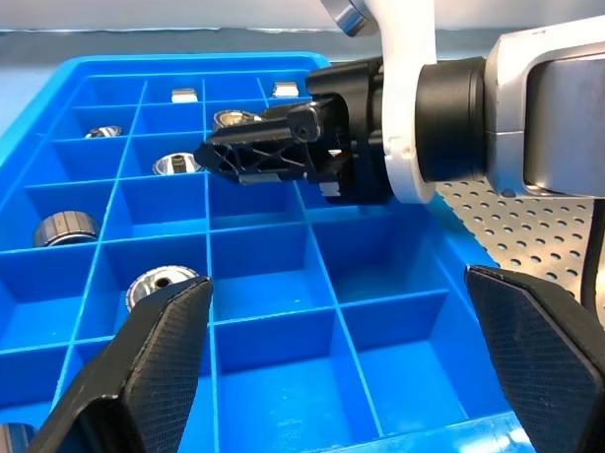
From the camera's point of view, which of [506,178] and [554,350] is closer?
[554,350]

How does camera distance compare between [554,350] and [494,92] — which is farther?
[494,92]

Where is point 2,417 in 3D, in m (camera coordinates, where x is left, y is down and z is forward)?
(0.120, 0.076, 0.152)

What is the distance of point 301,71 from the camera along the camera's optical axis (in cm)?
33.1

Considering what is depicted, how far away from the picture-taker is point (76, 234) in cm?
19.3

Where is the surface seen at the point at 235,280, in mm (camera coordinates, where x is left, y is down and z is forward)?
(37, 30, 214)

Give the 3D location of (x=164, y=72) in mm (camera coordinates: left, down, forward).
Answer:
(112, -125, 313)

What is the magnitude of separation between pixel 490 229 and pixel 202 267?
8.12 inches

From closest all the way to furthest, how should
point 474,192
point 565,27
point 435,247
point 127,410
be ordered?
1. point 127,410
2. point 565,27
3. point 435,247
4. point 474,192

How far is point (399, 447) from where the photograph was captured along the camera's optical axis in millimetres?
109

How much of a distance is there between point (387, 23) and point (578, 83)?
0.234 feet

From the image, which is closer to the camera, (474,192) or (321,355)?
(321,355)

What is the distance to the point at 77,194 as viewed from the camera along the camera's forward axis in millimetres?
212

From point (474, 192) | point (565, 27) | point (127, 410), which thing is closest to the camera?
point (127, 410)

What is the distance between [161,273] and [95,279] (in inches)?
1.11

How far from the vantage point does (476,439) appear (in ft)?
0.364

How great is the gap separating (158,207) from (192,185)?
25 millimetres

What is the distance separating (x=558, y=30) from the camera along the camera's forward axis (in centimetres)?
12.2

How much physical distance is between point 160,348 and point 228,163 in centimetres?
13.5

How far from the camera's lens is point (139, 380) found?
2.46 inches

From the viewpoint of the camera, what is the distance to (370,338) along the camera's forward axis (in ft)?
0.599

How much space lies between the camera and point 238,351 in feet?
0.551

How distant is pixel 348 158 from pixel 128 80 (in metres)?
0.224
